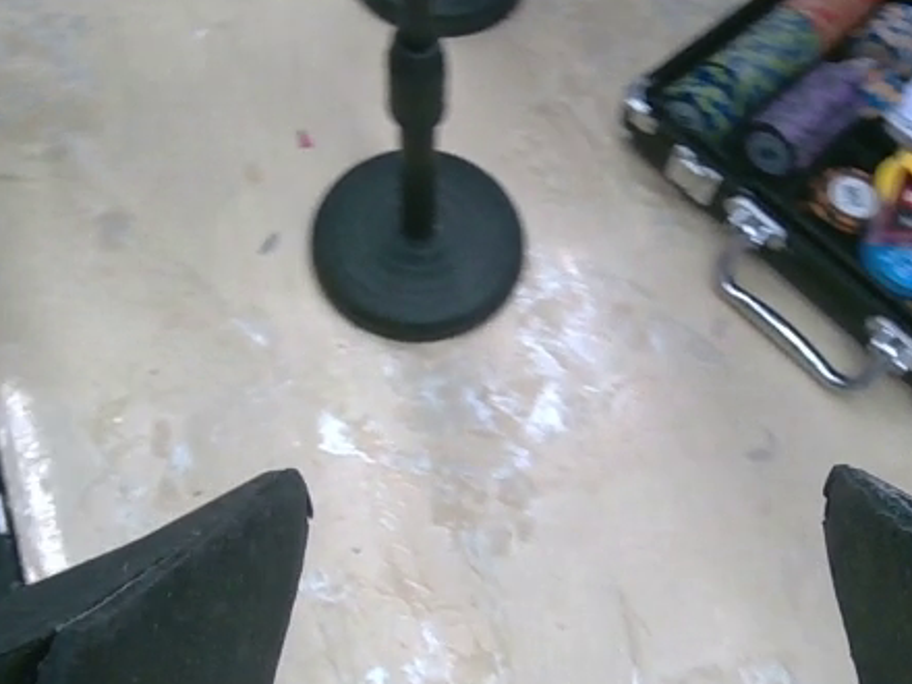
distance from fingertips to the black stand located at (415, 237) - 32.7 centimeters
